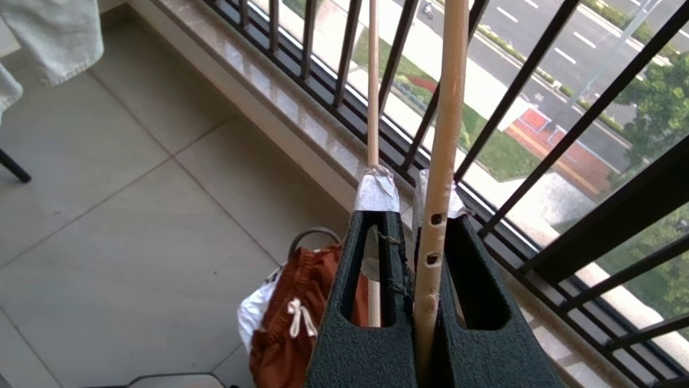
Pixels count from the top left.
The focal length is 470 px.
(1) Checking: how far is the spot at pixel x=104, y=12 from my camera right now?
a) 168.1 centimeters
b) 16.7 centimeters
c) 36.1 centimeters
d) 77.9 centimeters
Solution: a) 168.1 centimeters
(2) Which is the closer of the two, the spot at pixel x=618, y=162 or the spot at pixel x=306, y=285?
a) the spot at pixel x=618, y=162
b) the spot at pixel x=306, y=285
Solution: a) the spot at pixel x=618, y=162
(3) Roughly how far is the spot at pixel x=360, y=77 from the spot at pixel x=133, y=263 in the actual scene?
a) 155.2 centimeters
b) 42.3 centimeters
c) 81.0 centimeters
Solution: c) 81.0 centimeters
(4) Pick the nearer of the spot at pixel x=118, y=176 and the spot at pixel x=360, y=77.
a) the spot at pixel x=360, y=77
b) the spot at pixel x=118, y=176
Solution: a) the spot at pixel x=360, y=77
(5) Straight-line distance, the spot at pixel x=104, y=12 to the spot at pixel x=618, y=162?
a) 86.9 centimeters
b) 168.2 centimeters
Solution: b) 168.2 centimeters
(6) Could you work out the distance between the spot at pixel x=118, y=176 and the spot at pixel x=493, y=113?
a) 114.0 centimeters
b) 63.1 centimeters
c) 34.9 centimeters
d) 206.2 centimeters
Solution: a) 114.0 centimeters
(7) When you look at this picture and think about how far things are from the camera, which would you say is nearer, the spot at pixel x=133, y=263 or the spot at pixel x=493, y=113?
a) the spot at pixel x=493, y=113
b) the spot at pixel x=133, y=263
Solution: a) the spot at pixel x=493, y=113
